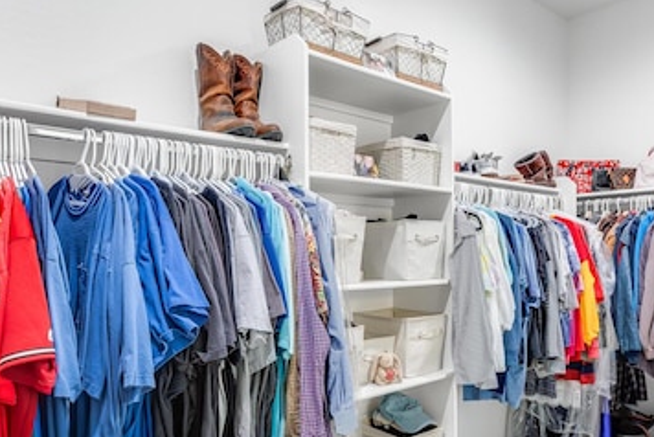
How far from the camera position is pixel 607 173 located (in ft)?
10.7

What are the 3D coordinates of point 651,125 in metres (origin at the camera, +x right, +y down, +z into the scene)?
(2.11, -0.60, 3.38)

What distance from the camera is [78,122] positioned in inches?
65.4

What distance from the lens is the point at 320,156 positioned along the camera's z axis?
80.5 inches

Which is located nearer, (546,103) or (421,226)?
(421,226)

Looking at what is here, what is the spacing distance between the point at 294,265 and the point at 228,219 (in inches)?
9.6

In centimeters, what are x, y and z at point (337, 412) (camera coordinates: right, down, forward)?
(4, 60, 167)

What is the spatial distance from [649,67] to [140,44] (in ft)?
10.1

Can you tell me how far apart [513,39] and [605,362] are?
205 centimetres

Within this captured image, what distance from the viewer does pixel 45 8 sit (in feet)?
6.08

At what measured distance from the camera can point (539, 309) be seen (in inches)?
92.5

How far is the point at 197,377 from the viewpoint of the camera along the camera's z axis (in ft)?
4.95

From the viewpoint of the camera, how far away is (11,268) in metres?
1.29

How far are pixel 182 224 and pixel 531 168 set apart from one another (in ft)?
7.46

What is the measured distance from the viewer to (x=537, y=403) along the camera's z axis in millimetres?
2945

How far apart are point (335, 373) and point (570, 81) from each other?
3.15 meters

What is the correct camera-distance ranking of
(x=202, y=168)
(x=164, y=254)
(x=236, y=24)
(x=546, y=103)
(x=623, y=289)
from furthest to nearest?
(x=546, y=103) > (x=623, y=289) > (x=236, y=24) > (x=202, y=168) > (x=164, y=254)

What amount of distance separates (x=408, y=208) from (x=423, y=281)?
437 mm

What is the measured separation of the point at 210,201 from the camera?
164 cm

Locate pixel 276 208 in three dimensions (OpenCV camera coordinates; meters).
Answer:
(-0.14, -0.03, 1.69)

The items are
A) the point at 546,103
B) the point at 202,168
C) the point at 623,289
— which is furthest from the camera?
the point at 546,103

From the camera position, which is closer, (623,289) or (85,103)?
(85,103)

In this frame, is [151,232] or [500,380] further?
[500,380]
